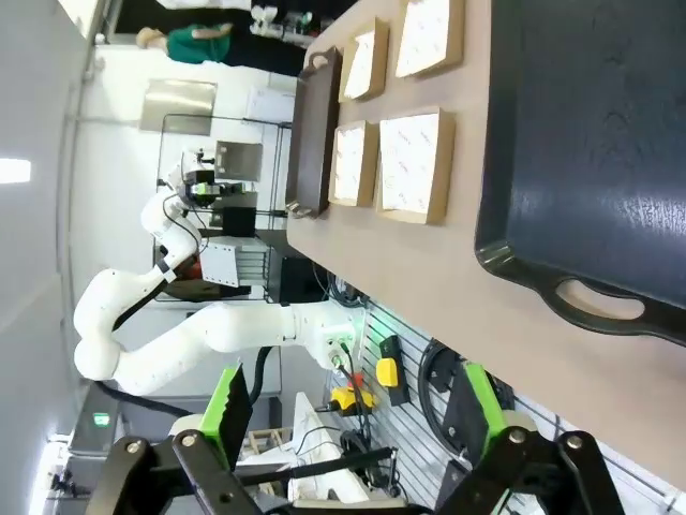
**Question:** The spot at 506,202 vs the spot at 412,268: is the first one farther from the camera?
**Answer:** no

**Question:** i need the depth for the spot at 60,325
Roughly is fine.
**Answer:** approx. 130 inches

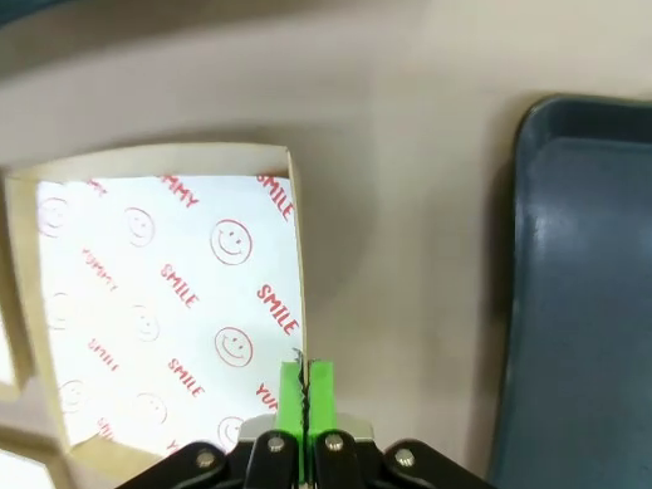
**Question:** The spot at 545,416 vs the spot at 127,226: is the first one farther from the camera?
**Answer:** yes

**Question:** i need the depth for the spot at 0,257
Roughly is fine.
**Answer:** approx. 9 inches

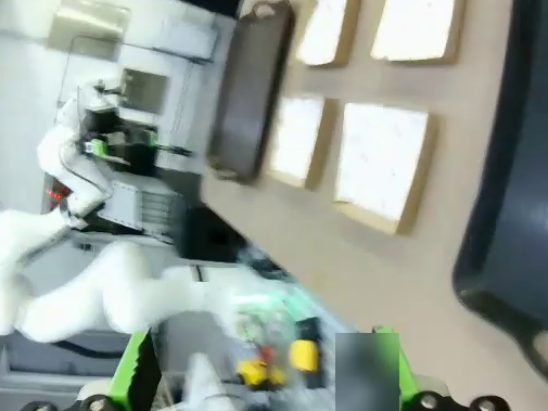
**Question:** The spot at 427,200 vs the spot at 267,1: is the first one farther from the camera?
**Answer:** no

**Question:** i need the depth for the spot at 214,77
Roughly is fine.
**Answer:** approx. 152 inches

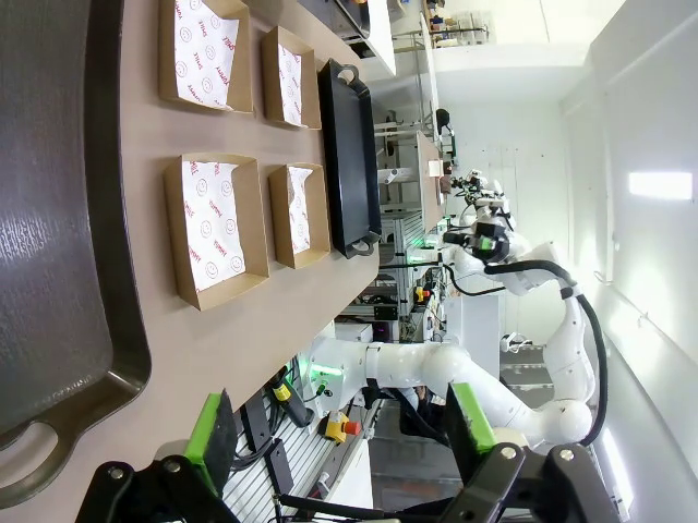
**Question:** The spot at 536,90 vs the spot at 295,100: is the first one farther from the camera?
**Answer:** yes

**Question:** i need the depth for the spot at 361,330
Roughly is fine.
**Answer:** approx. 102 inches

